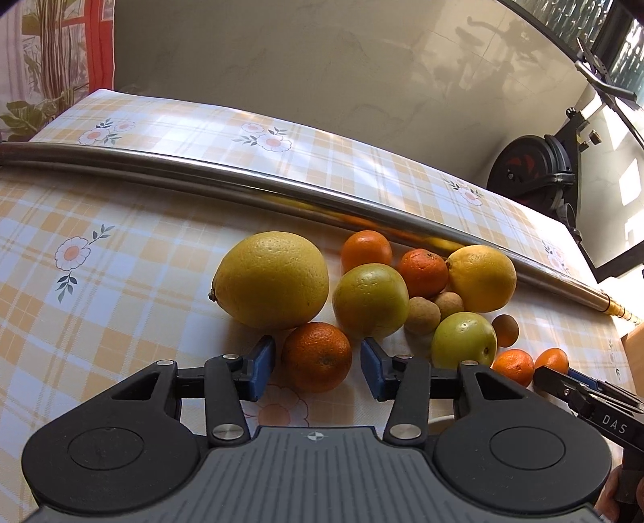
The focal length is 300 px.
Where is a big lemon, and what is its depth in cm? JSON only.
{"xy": [272, 280], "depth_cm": 15.3}
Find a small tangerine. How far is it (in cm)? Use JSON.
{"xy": [317, 354], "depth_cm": 15.1}
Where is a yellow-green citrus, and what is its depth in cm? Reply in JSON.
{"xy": [370, 301], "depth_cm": 17.2}
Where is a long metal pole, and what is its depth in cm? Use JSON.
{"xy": [242, 183], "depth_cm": 22.5}
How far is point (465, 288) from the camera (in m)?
0.217
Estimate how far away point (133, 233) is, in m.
0.197
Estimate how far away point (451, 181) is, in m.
0.391
